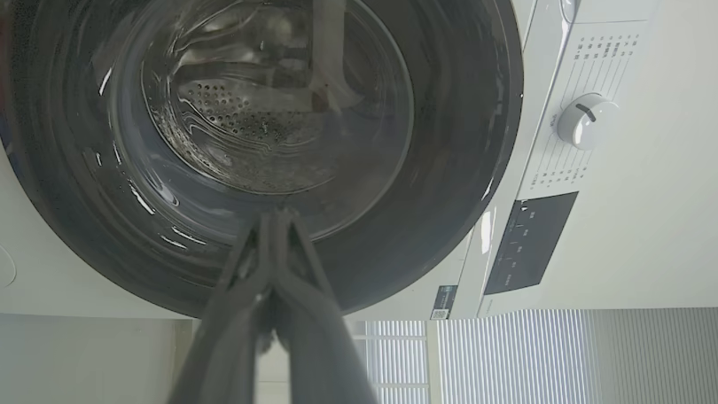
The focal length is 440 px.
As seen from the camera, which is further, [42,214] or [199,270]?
[199,270]

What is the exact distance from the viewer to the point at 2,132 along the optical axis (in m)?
0.36

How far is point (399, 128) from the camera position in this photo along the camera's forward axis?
0.46 metres

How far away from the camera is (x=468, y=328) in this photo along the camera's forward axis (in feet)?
7.09

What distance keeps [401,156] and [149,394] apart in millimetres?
1388

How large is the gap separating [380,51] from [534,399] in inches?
77.93

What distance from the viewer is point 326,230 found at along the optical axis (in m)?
0.52

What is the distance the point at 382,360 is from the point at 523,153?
179.8 centimetres

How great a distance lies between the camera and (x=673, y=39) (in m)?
0.48

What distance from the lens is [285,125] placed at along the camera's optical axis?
0.49 meters

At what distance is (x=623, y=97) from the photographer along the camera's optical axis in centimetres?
50.7

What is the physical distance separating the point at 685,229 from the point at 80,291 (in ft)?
2.75

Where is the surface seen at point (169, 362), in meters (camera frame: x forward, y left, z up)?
(1.599, 0.730, -0.626)

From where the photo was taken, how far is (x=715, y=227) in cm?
66.7

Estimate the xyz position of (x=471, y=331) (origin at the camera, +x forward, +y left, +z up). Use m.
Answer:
(2.161, -0.515, -0.612)

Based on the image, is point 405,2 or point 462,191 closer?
point 405,2

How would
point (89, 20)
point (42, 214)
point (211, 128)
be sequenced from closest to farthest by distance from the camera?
point (89, 20) → point (42, 214) → point (211, 128)

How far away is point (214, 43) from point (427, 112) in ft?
0.76

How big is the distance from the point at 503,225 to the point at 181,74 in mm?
425

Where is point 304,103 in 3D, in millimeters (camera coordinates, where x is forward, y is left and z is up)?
(478, 62, 110)

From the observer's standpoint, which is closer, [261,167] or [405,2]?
[405,2]

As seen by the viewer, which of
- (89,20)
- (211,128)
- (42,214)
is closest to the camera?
(89,20)

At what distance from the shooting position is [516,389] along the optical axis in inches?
79.46
